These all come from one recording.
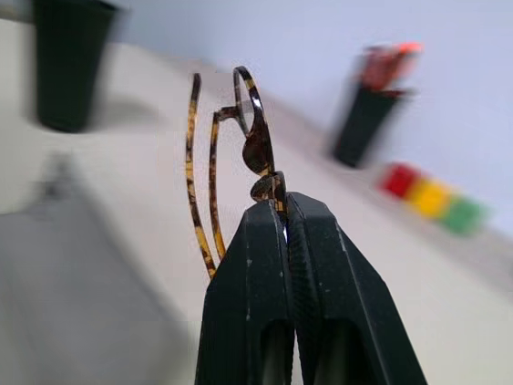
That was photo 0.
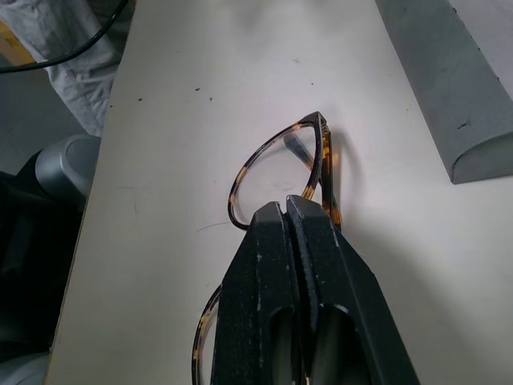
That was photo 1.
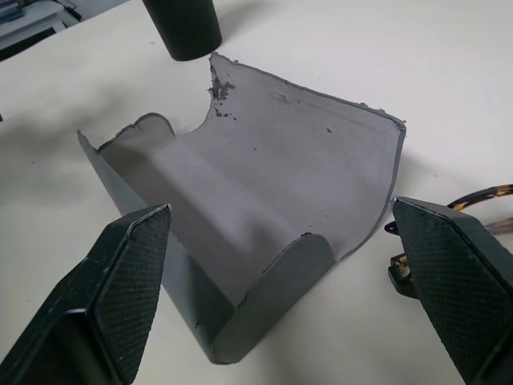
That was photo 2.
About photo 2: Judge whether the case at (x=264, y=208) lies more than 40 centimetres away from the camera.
no

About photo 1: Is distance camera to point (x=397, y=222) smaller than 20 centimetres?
yes

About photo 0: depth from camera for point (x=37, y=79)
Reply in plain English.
The estimated depth of point (x=37, y=79) from the camera is 31.1 centimetres.

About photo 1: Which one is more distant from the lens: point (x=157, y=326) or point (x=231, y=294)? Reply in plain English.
When point (x=157, y=326) and point (x=231, y=294) are compared by camera distance, the farther is point (x=157, y=326).

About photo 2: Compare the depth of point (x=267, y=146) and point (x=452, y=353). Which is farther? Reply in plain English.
Out of point (x=267, y=146) and point (x=452, y=353), the one further from the camera is point (x=267, y=146).

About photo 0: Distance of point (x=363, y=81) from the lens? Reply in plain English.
The picture puts point (x=363, y=81) at a depth of 50.6 centimetres.

